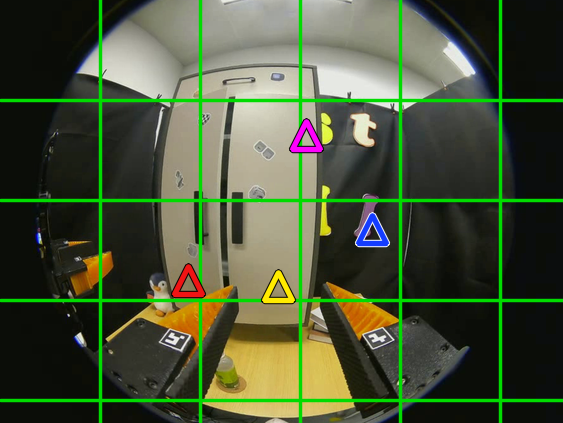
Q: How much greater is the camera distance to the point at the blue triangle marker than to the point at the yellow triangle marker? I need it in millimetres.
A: Around 548 mm.
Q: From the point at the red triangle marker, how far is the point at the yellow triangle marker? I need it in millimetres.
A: Around 293 mm.
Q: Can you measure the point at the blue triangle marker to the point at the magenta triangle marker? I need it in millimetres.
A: Around 839 mm.
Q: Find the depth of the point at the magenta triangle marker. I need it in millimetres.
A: Around 480 mm.
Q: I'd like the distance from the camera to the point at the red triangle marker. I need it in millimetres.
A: Around 523 mm.
